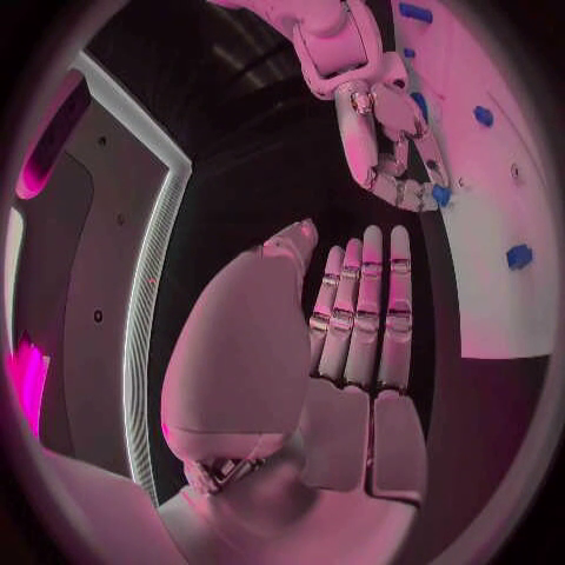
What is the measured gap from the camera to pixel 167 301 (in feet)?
3.157

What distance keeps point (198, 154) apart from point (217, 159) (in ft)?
1.527

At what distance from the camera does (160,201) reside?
1.075 metres

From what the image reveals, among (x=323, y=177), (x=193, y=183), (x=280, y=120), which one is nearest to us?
(x=323, y=177)

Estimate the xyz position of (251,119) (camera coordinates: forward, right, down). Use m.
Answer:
(1.021, -0.274, -1.055)

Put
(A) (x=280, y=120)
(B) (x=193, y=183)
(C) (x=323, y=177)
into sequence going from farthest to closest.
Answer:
(B) (x=193, y=183), (A) (x=280, y=120), (C) (x=323, y=177)

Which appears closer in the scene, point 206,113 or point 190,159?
point 206,113

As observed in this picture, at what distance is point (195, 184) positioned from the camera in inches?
45.34

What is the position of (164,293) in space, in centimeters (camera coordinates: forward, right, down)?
(101.0, -92.1, 7.0)

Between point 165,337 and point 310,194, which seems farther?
point 165,337

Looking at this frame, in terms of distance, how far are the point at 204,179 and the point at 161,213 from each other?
45.1 cm

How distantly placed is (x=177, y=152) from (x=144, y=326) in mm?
1320

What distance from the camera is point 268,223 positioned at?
70.6 cm

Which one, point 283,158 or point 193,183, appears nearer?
point 283,158

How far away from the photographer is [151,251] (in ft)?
3.376

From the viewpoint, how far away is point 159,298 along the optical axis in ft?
3.394

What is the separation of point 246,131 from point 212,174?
1.250ft

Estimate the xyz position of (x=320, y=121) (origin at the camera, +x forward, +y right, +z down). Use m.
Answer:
(0.710, 0.199, -0.719)

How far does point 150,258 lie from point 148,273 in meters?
0.101

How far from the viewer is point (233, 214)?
829 millimetres

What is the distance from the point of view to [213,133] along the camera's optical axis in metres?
1.115

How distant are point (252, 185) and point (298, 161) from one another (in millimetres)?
276

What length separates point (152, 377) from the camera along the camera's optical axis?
93.1cm
